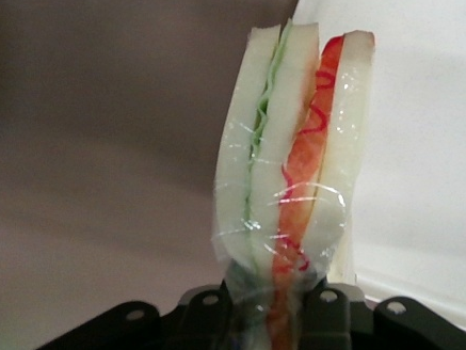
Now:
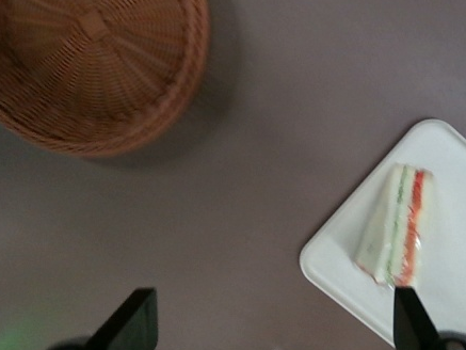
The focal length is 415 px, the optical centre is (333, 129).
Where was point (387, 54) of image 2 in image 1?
out of view
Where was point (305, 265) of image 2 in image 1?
hidden
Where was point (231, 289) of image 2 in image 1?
[157, 293]
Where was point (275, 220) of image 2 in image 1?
[165, 183]
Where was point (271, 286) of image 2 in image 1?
[209, 275]
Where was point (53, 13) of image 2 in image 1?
out of view
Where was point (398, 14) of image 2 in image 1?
out of view
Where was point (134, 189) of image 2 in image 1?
out of view
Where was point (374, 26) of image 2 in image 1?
out of view
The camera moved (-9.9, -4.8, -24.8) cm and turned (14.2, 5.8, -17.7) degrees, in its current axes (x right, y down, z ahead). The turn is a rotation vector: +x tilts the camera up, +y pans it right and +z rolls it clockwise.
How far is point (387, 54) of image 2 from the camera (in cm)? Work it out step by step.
In image 1: out of view, so can't triangulate
Estimated depth ≈ 48.7 cm
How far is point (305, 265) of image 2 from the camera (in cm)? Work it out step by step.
In image 1: hidden, so can't triangulate
Estimated depth ≈ 52.7 cm
